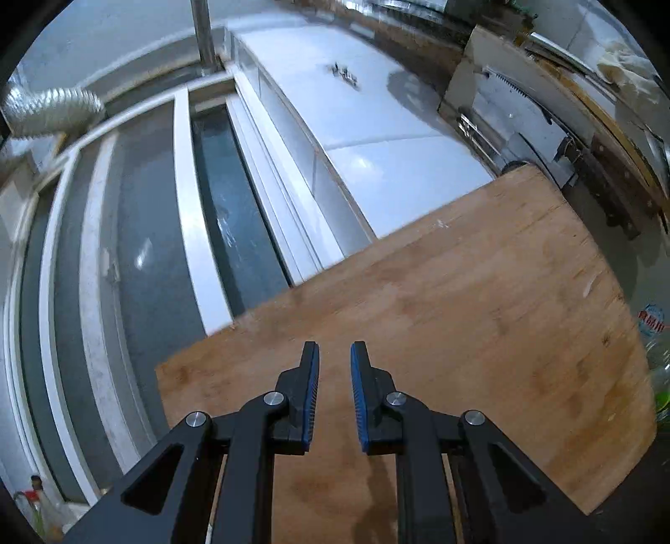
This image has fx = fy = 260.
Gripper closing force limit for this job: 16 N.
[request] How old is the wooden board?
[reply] Can't tell from the photo.
[request] Taking pixel (354, 481) as the reference, how far behind it is pixel (263, 173) in depth?
[reply] 282mm.
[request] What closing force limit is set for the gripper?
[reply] 16 N
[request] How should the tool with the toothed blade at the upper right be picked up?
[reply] By the handle, away from the teeth.
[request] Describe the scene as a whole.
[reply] A dark two-fingered gripper is held open above a worn wooden board. To the left is a large white-framed window or sliding door, with a silver flexible duct near the top. Tools, including what looks like a saw, and other clutter are at the upper right.
